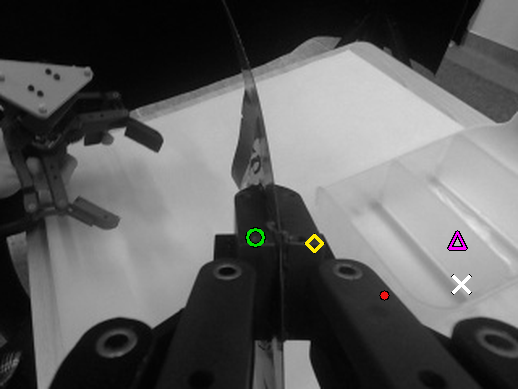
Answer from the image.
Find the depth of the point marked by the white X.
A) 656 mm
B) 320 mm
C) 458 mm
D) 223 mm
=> B
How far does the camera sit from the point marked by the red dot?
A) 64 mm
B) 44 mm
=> A
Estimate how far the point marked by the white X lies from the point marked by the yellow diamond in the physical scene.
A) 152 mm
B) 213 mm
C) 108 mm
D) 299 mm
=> D
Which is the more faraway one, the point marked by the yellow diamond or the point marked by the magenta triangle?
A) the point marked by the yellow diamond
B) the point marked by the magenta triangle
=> B
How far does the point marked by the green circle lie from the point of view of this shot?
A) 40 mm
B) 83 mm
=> B
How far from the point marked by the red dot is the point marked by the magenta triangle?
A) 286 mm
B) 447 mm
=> A
